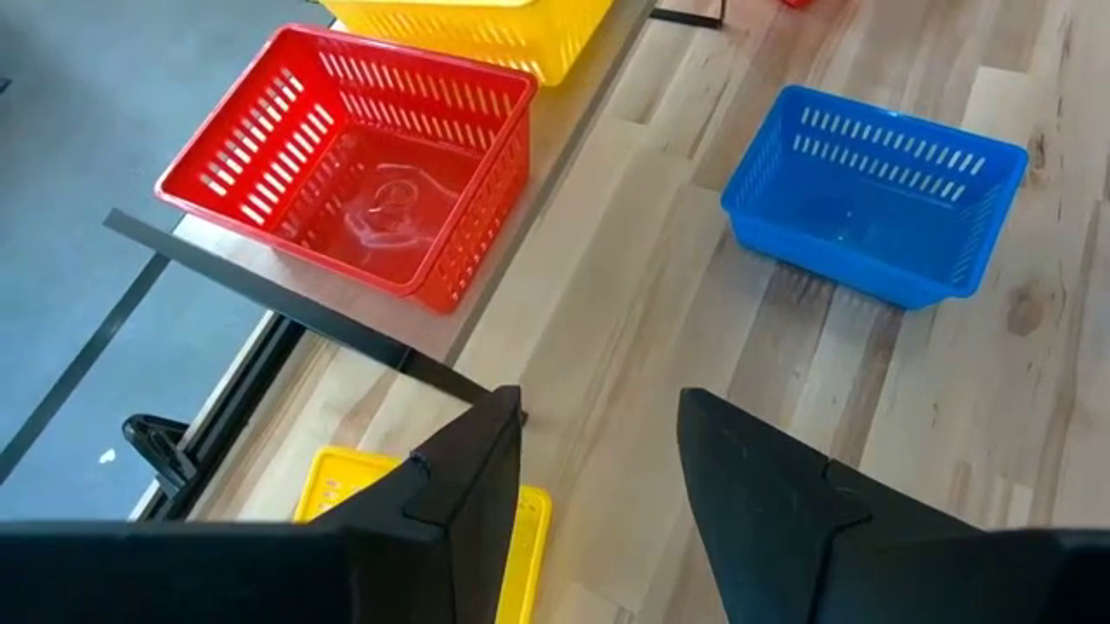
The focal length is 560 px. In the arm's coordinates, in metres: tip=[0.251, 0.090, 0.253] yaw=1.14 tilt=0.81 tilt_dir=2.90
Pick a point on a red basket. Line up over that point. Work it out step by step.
Red basket: at (352, 158)
Going straight down, the gripper lands at: (661, 531)
Error right in the picture ≈ -0.151 m
Error up in the picture ≈ 0.187 m
Picture right, in the arm's axes = (cos(yaw), sin(yaw)) = (cos(1.14), sin(1.14)) = (0.418, 0.909)
Picture up, in the arm's axes = (-sin(yaw), cos(yaw)) = (-0.909, 0.418)
Move = error right × picture right + error up × picture up = -0.151 × (0.418, 0.909) + 0.187 × (-0.909, 0.418) = (-0.233, -0.059) m
New position = tip + move = (0.251, 0.090) + (-0.233, -0.059) = (0.018, 0.031) m
Distance to move = √((-0.233)² + (-0.059)²) = 0.240 m
Lined up before moving (within 0.02 m)? 0.240 ≥ 0.02, so no
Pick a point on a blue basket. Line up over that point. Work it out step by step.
Blue basket: at (869, 196)
Going straight down, the gripper lands at: (661, 531)
Error right in the picture ≈ 0.170 m
Error up in the picture ≈ 0.228 m
Picture right, in the arm's axes = (cos(yaw), sin(yaw)) = (cos(1.14), sin(1.14)) = (0.418, 0.909)
Picture up, in the arm's axes = (-sin(yaw), cos(yaw)) = (-0.909, 0.418)
Move = error right × picture right + error up × picture up = 0.170 × (0.418, 0.909) + 0.228 × (-0.909, 0.418) = (-0.136, 0.250) m
New position = tip + move = (0.251, 0.090) + (-0.136, 0.250) = (0.115, 0.340) m
Distance to move = √((-0.136)² + 0.250²) = 0.285 m
Lined up before moving (within 0.02 m)? 0.285 ≥ 0.02, so no
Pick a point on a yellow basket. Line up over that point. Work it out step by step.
Yellow basket: at (349, 468)
Going straight down, the gripper lands at: (661, 531)
Error right in the picture ≈ -0.193 m
Error up in the picture ≈ 0.037 m
Picture right, in the arm's axes = (cos(yaw), sin(yaw)) = (cos(1.14), sin(1.14)) = (0.418, 0.909)
Picture up, in the arm's axes = (-sin(yaw), cos(yaw)) = (-0.909, 0.418)
Move = error right × picture right + error up × picture up = -0.193 × (0.418, 0.909) + 0.037 × (-0.909, 0.418) = (-0.114, -0.160) m
New position = tip + move = (0.251, 0.090) + (-0.114, -0.160) = (0.137, -0.070) m
Distance to move = √((-0.114)² + (-0.160)²) = 0.196 m
Lined up before moving (within 0.02 m)? 0.196 ≥ 0.02, so no
